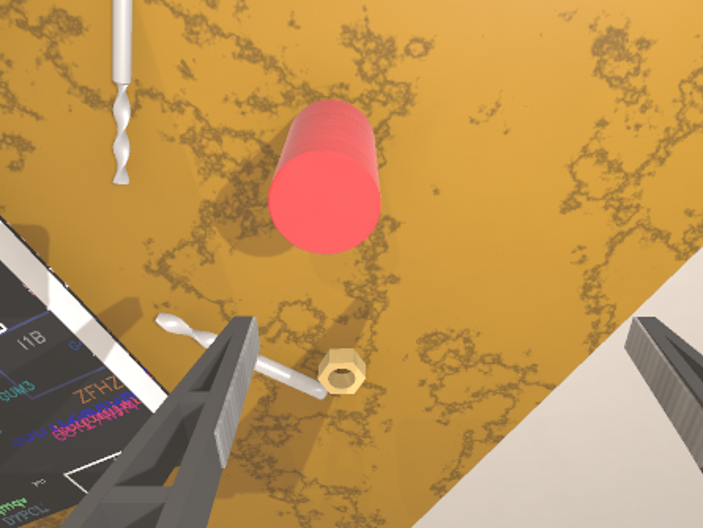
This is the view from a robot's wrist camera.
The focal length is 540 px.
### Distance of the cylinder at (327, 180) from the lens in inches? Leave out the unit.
7.8

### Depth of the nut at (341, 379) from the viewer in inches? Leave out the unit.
13.5

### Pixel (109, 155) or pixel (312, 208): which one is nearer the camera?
pixel (312, 208)

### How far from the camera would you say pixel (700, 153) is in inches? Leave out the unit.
10.6

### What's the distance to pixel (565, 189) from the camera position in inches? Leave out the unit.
11.1

